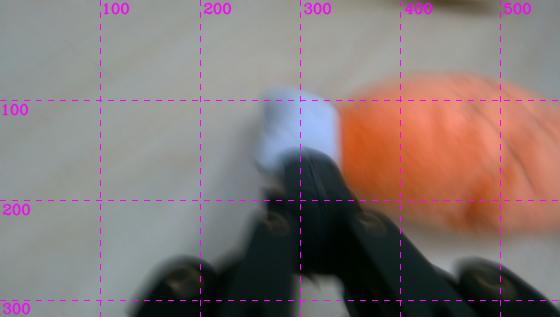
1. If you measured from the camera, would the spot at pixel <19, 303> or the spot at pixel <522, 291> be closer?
spot at pixel <522, 291>
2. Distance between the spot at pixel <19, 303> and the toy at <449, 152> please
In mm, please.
187
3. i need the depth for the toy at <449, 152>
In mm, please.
111
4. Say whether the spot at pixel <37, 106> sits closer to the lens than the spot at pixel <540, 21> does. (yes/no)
Yes
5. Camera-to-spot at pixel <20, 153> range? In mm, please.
149
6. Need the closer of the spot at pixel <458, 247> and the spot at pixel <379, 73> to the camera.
spot at pixel <458, 247>
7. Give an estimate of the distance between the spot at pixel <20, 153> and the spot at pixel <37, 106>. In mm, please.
30
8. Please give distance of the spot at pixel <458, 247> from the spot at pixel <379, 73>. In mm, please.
110
